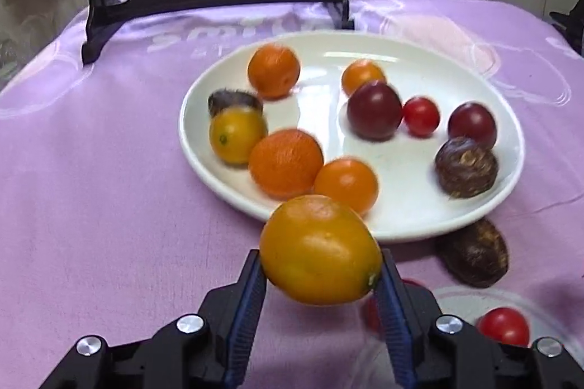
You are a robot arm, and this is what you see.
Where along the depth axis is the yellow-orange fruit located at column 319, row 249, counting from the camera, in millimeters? Roughly 100 mm.
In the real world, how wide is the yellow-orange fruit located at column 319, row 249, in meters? Something like 0.040 m.
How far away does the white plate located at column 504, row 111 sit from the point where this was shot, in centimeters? Estimated at 24.5 cm.
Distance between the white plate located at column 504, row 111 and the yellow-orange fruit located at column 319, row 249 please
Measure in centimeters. Estimated: 22.2 cm.
